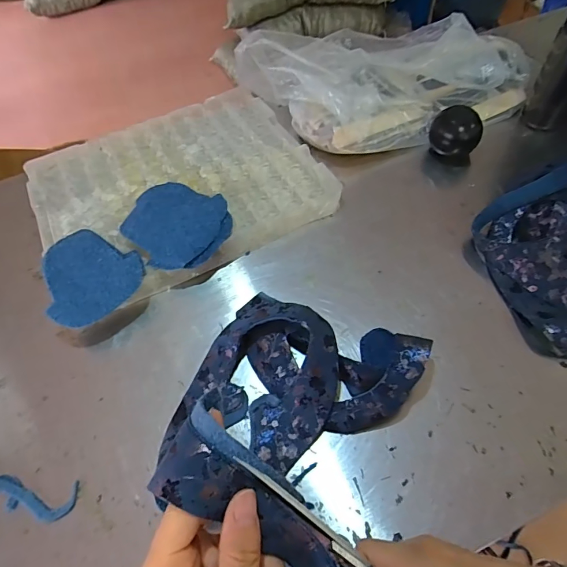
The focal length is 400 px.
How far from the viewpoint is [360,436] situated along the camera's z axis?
44.1 centimetres

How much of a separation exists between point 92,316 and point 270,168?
0.38 metres

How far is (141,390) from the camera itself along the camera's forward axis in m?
0.49

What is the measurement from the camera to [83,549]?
1.324 ft

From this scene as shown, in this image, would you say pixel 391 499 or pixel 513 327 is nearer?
pixel 391 499

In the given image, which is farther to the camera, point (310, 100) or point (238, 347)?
point (310, 100)

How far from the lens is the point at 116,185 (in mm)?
690

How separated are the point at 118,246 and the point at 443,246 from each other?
0.48m

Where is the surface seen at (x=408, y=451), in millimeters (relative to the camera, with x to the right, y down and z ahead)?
(134, 180, 427)

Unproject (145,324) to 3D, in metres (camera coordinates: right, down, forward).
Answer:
(-0.188, 0.056, 0.548)

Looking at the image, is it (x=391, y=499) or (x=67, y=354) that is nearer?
(x=391, y=499)

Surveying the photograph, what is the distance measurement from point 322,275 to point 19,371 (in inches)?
16.79

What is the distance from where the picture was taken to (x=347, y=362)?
456 mm

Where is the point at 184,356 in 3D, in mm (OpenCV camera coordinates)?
(-127, 94, 514)

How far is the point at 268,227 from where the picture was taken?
596 millimetres

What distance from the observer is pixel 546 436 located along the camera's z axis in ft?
1.40

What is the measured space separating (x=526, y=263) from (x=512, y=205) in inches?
4.07

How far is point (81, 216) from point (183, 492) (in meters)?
0.59

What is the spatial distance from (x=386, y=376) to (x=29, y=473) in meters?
0.41

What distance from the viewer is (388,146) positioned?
2.282 feet

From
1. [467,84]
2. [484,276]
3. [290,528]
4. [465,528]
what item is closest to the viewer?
[290,528]

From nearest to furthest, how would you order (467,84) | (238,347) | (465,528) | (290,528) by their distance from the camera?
(290,528)
(465,528)
(238,347)
(467,84)

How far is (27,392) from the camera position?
50.8 centimetres
